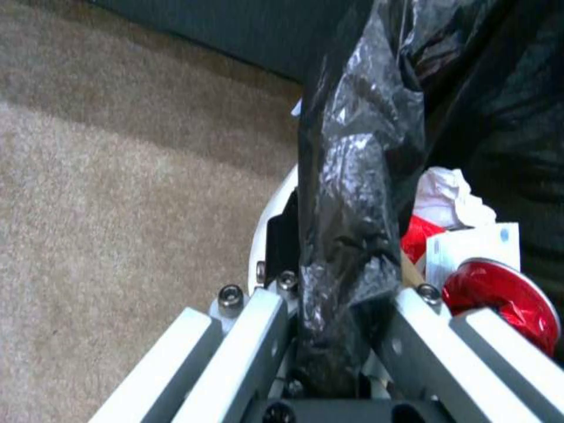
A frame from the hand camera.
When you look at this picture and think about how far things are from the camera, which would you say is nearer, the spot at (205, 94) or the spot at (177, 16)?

The spot at (177, 16)

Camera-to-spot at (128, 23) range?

About 453 mm

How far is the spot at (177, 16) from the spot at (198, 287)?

About 249 mm

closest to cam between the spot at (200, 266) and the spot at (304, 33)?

The spot at (304, 33)

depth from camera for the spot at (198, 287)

About 385 mm

